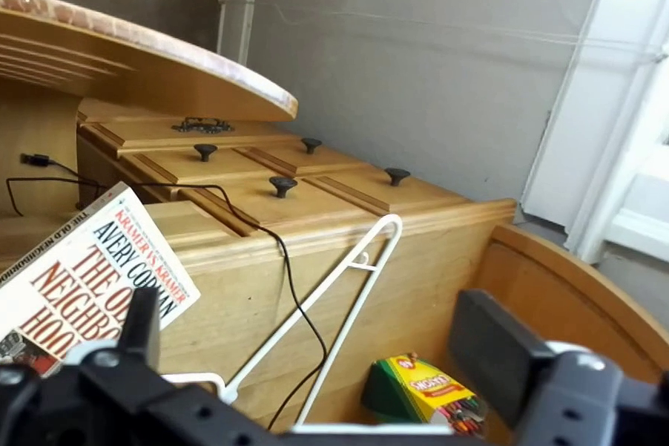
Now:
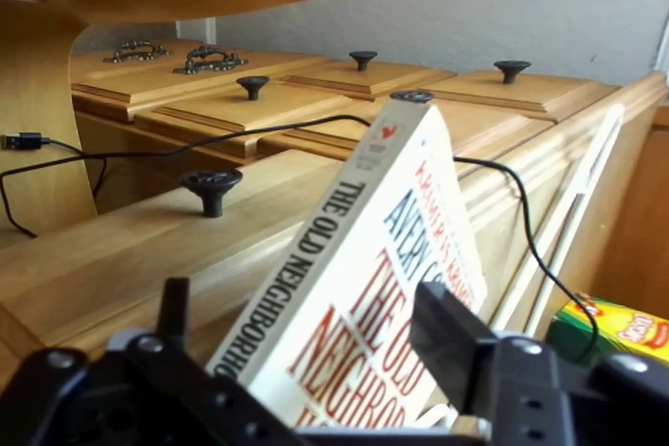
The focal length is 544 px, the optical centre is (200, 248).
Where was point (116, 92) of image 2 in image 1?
[117, 136]
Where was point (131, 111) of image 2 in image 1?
[119, 152]
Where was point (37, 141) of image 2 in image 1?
[45, 161]
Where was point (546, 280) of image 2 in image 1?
[345, 325]
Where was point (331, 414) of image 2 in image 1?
[66, 318]
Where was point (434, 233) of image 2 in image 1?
[139, 247]
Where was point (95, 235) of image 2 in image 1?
[22, 223]
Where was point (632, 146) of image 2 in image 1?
[461, 249]
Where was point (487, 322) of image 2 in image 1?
[268, 334]
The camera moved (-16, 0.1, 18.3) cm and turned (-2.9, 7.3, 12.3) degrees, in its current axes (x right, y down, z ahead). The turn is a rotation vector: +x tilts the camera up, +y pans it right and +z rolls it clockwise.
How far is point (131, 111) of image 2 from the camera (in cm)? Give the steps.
In image 1: (119, 152)
Lens distortion: small
Without the rotation = (119, 152) rotated by (2.9, -7.3, -12.3) degrees = (23, 148)
Disparity in x = 23 - 131 = -108 px
Pixels from centre = 23 - 200 = -177 px
Depth = (focal length * move right - pixels from centre * move ahead) / disparity = (544 * (-16) - (-177) * 18.3) / (-108) = (-8704 - (-3239.1)) / (-108) = -5464.9 / (-108) = 50.6 cm
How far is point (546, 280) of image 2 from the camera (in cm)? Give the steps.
In image 1: (345, 325)
Lens distortion: small
Without the rotation = (345, 325) rotated by (2.9, -7.3, -12.3) degrees = (282, 271)
Disparity in x = 282 - 546 = -264 px
Pixels from centre = 282 - 200 = 82 px
Depth = (focal length * move right - pixels from centre * move ahead) / disparity = (544 * (-16) - 82 * 18.3) / (-264) = (-8704 - 1500.6) / (-264) = -10204.6 / (-264) = 38.7 cm
